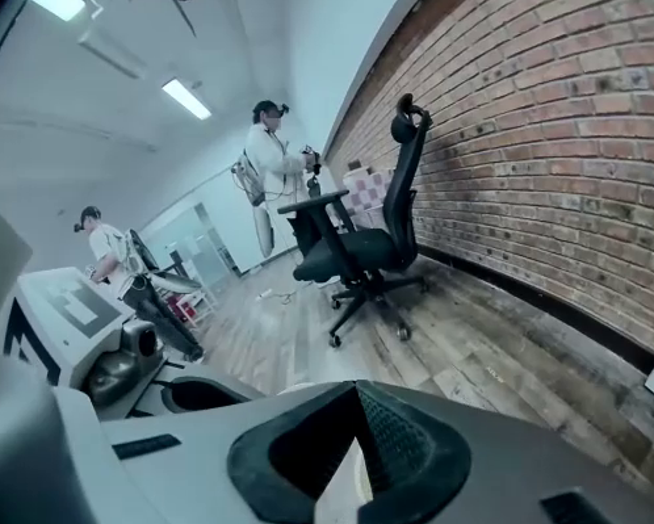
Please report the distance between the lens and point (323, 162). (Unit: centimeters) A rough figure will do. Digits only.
364

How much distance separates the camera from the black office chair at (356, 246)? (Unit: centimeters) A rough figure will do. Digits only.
98

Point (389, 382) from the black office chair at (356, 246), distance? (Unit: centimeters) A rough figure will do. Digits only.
65

